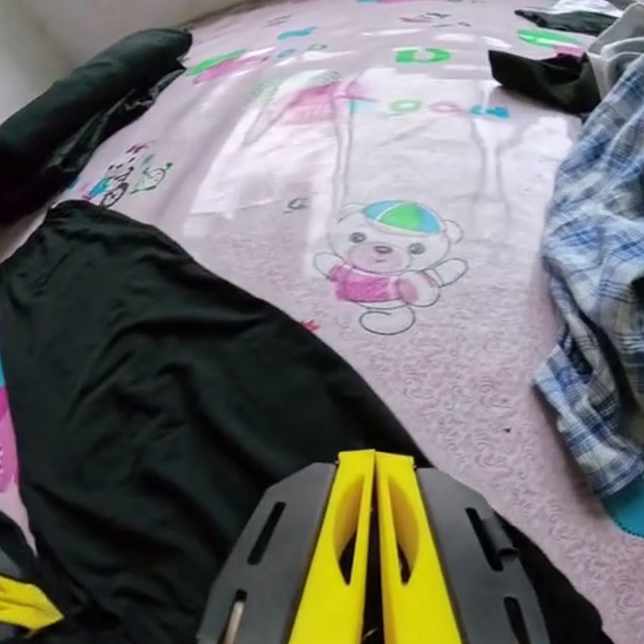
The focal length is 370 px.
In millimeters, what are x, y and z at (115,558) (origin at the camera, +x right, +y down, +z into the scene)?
(-128, 126, 170)

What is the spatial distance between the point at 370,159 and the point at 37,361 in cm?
34.4

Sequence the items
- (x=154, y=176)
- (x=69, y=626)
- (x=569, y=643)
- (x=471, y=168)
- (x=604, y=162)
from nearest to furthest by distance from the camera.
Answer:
(x=569, y=643) → (x=69, y=626) → (x=604, y=162) → (x=471, y=168) → (x=154, y=176)

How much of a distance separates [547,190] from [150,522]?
13.98 inches

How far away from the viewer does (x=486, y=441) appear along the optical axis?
0.17m

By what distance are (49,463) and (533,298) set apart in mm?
351

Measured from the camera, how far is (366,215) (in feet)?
0.90

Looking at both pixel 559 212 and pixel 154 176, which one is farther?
pixel 154 176

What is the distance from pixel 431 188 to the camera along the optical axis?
10.98 inches

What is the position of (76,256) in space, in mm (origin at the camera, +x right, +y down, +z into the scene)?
(-268, -91, 376)

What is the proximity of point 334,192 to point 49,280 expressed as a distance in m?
0.33

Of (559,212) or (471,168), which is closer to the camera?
(559,212)

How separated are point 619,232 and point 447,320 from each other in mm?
109

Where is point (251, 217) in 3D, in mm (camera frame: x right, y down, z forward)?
(-57, -86, 306)

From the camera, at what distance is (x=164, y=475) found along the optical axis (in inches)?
7.47

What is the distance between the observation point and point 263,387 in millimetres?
207

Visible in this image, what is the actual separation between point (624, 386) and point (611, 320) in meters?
0.04

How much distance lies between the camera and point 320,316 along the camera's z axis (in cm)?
23.1

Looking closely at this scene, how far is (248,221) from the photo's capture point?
11.96 inches

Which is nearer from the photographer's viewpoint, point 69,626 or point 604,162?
point 69,626

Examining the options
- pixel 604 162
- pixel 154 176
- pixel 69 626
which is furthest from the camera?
pixel 154 176

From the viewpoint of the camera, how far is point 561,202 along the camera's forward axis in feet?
0.74

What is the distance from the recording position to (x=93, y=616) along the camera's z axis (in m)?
0.15
